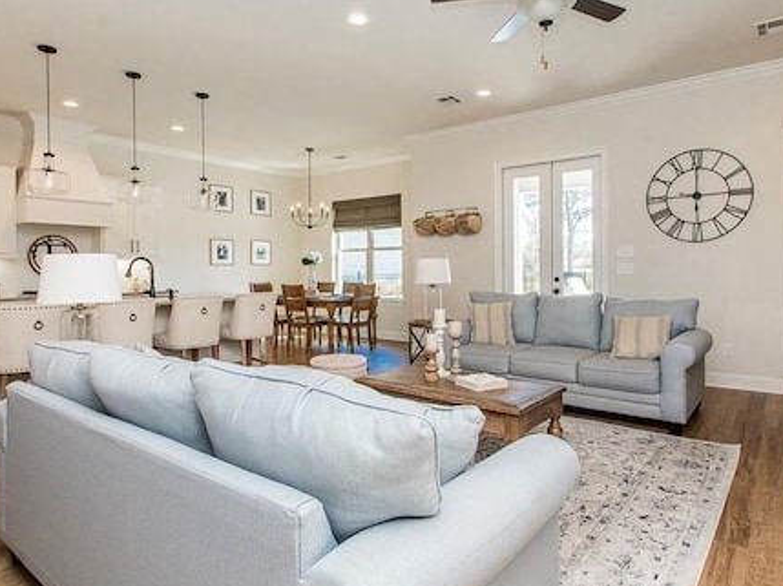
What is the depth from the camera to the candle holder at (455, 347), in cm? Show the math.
Edges: (455, 320), (455, 374)
Physical span parallel to the image plane ~ 35.6 cm
Apparent span = 374 - 320 = 54 px
Focal length ~ 520 px
Depth = focal length * physical span / apparent span = 520 * 35.6 / 54 = 342.8 cm
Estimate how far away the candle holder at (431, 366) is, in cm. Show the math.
Edges: (431, 349), (431, 383)
Physical span parallel to the image plane ~ 21.8 cm
Apparent span = 383 - 349 = 34 px
Depth = focal length * physical span / apparent span = 520 * 21.8 / 34 = 333.4 cm
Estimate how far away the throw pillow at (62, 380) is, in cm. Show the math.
Edges: (32, 345), (102, 410)
Physical span parallel to the image plane ~ 34.3 cm
Apparent span = sqrt((102 - 32)**2 + (410 - 345)**2) = 96 px
Depth = focal length * physical span / apparent span = 520 * 34.3 / 96 = 185.8 cm
